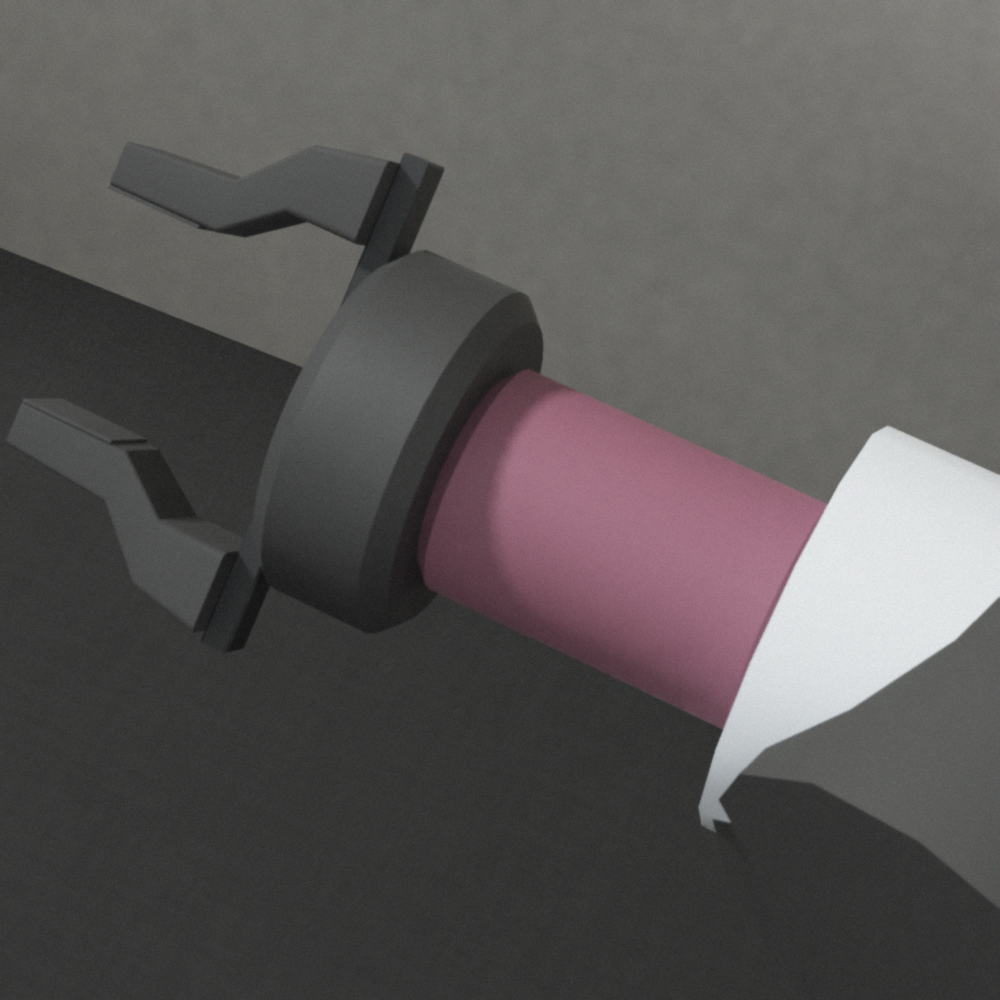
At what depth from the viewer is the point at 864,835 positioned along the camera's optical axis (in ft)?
1.492

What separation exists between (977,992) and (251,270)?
361 mm

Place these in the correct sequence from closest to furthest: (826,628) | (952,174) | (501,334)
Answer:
(826,628) < (501,334) < (952,174)

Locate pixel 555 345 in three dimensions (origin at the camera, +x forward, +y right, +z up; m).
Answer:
(0.717, 0.014, 0.040)

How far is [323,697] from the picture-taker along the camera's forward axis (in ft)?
2.410

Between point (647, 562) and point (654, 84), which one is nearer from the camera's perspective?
point (647, 562)

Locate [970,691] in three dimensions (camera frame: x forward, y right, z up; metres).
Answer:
(0.460, 0.079, -0.032)

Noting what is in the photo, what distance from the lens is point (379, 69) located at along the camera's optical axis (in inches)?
25.69

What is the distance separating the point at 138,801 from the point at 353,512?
0.795 feet

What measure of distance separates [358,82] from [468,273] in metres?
0.151

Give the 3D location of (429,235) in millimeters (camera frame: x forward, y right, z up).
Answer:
(702, -18, 67)

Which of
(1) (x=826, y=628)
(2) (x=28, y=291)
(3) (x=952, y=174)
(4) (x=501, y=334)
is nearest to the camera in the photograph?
(1) (x=826, y=628)

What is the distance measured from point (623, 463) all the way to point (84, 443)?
11.0cm

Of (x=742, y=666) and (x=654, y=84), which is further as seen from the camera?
(x=654, y=84)

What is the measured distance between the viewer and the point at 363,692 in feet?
2.412

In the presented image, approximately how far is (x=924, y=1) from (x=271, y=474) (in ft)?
0.537

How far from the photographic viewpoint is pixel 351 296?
0.513 metres

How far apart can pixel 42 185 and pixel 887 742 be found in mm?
391

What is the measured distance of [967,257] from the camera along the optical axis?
23.96 inches

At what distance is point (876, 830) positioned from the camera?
0.450m

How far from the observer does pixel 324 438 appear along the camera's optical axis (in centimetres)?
50.0

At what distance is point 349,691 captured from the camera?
2.413ft
